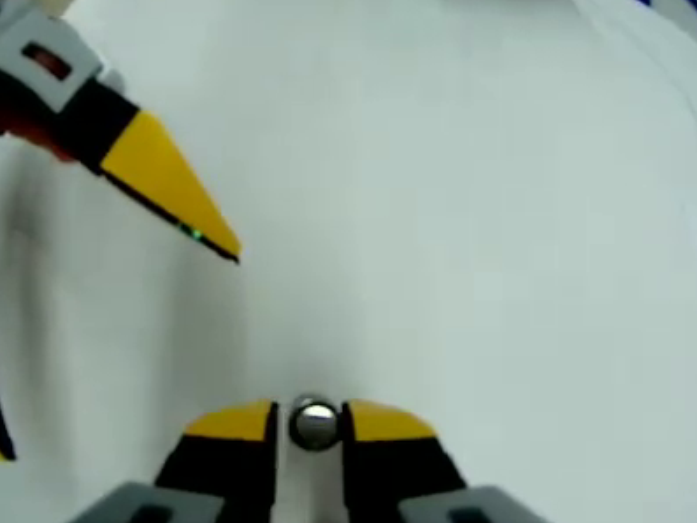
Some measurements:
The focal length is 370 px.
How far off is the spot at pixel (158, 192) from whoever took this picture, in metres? It's about 0.091 m away.
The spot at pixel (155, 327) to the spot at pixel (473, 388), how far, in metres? About 0.145 m, straight-line.
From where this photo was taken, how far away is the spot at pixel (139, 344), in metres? I'd say 0.143 m.
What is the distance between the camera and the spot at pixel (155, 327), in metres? It's 0.147 m away.
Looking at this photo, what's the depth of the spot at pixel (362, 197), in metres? The spot at pixel (362, 197) sits about 0.181 m away.
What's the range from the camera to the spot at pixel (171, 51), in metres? 0.205 m, roughly.
